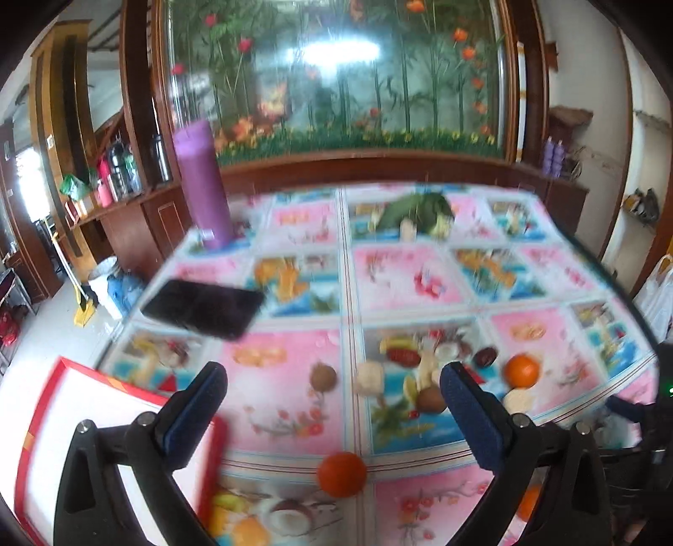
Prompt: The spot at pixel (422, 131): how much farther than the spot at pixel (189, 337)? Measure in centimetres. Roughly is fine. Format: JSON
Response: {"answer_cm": 81}

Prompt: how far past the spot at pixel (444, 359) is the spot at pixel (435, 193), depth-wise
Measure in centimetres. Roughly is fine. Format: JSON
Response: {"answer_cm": 15}

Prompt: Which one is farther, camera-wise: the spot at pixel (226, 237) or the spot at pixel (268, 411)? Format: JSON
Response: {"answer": "spot at pixel (226, 237)"}

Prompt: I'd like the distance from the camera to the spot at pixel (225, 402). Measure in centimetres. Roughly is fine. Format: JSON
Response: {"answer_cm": 20}

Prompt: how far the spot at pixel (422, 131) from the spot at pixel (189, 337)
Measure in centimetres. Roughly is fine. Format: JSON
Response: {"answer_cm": 134}

